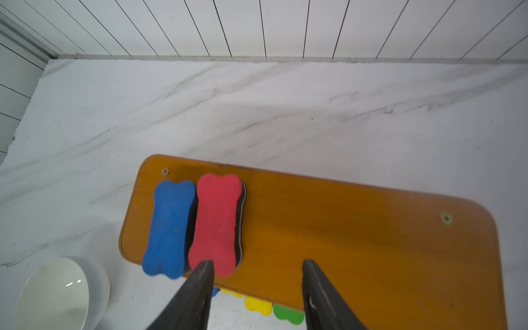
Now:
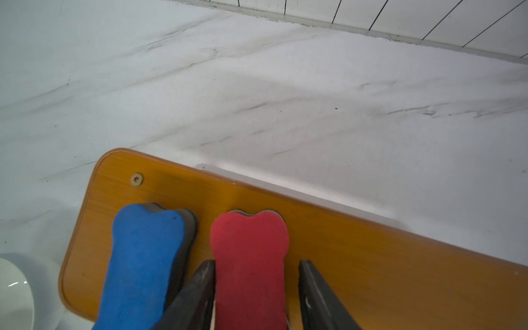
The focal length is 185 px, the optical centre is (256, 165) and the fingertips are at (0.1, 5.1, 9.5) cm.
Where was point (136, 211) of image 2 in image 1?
[167, 184]
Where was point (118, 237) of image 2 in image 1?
[157, 199]
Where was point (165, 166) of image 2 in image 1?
[182, 161]
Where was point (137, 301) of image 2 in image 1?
[169, 235]
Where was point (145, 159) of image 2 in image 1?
[170, 158]
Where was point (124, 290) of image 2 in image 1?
[162, 229]
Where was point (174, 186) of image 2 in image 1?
[189, 173]
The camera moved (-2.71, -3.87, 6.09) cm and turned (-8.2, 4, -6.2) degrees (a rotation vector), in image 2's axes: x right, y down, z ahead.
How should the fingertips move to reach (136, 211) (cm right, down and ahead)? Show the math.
Match in image 1: (167, 184)
Lens distortion: small
Without the rotation = (167, 184) rotated by (8.2, -4, 6.2) degrees = (150, 147)
Disparity in y = 147 − 211 = -64 px
Pixels from centre = 147 − 165 = -18 px
Depth = (focal length × move down − pixels from centre × move ahead) ÷ disparity = (185 × (-3.87) − (-18) × 6.09) ÷ (-64) = (-715.95 − (-109.62)) ÷ (-64) = -606.33 ÷ (-64) = 9.5 cm
Right of the camera ≈ -6.2 cm
Down from the camera ≈ 2.2 cm
Offset = (right, down, depth) − fingertips = (-6.2, 2.2, 9.5) − (0.1, 5.1, 9.5) = (-6.3, -2.9, 0.0) cm
Would the fingertips close on that exact spot? no
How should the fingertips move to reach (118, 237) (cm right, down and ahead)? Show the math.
Match in image 1: (157, 199)
Lens distortion: small
Without the rotation = (157, 199) rotated by (8.2, -4, 6.2) degrees = (139, 161)
Disparity in y = 161 − 237 = -76 px
Pixels from centre = 161 − 165 = -4 px
Depth = (focal length × move down − pixels from centre × move ahead) ÷ disparity = (185 × (-3.87) − (-4) × 6.09) ÷ (-76) = (-715.95 − (-24.36)) ÷ (-76) = -691.59 ÷ (-76) = 9.1 cm
Right of the camera ≈ -6.8 cm
Down from the camera ≈ 3.3 cm
Offset = (right, down, depth) − fingertips = (-6.8, 3.3, 9.1) − (0.1, 5.1, 9.5) = (-6.9, -1.8, -0.4) cm
Would the fingertips close on that exact spot? no
